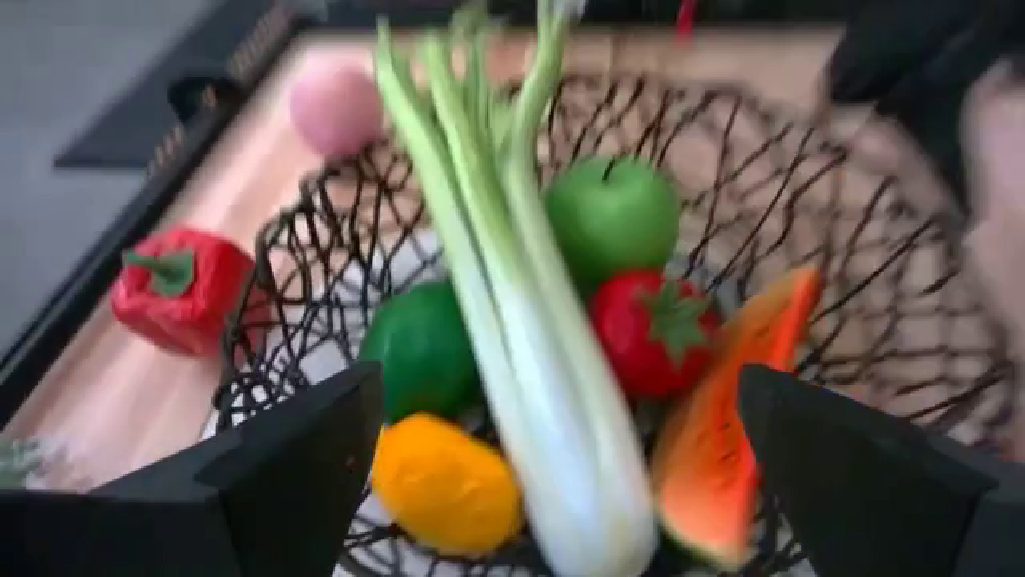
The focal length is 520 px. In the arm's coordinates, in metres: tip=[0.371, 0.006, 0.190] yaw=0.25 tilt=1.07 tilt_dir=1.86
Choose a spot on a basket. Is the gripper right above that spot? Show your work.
Basket: at (791, 202)
Where the gripper would land: (565, 537)
Error right in the image ≈ 0.172 m
Error up in the image ≈ 0.230 m
Image right, in the arm's axes = (cos(yaw), sin(yaw)) = (cos(0.25), sin(0.25)) = (0.969, 0.247)
Image up, in the arm's axes = (-sin(yaw), cos(yaw)) = (-0.247, 0.969)
Move = error right × image right + error up × image up = 0.172 × (0.969, 0.247) + 0.230 × (-0.247, 0.969) = (0.110, 0.265) m
Goal = tip + move = (0.371, 0.006) + (0.110, 0.265) = (0.481, 0.271) m
Length of the move = √(0.110² + 0.265²) = 0.287 m
Lined up (within 0.02 m)? 0.287 ≥ 0.02, so no
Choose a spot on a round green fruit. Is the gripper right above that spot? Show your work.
Round green fruit: at (418, 338)
Where the gripper would land: (565, 537)
Error right in the image ≈ -0.063 m
Error up in the image ≈ 0.085 m
Image right, in the arm's axes = (cos(yaw), sin(yaw)) = (cos(0.25), sin(0.25)) = (0.969, 0.247)
Image up, in the arm's axes = (-sin(yaw), cos(yaw)) = (-0.247, 0.969)
Move = error right × image right + error up × image up = -0.063 × (0.969, 0.247) + 0.085 × (-0.247, 0.969) = (-0.082, 0.067) m
Goal = tip + move = (0.371, 0.006) + (-0.082, 0.067) = (0.289, 0.073) m
Length of the move = √((-0.082)² + 0.067²) = 0.106 m
Lined up (within 0.02 m)? 0.106 ≥ 0.02, so no
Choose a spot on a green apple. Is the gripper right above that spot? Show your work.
Green apple: at (610, 199)
Where the gripper would land: (565, 537)
Error right in the image ≈ 0.033 m
Error up in the image ≈ 0.156 m
Image right, in the arm's axes = (cos(yaw), sin(yaw)) = (cos(0.25), sin(0.25)) = (0.969, 0.247)
Image up, in the arm's axes = (-sin(yaw), cos(yaw)) = (-0.247, 0.969)
Move = error right × image right + error up × image up = 0.033 × (0.969, 0.247) + 0.156 × (-0.247, 0.969) = (-0.007, 0.159) m
Goal = tip + move = (0.371, 0.006) + (-0.007, 0.159) = (0.364, 0.165) m
Length of the move = √((-0.007)² + 0.159²) = 0.159 m
Lined up (within 0.02 m)? 0.159 ≥ 0.02, so no
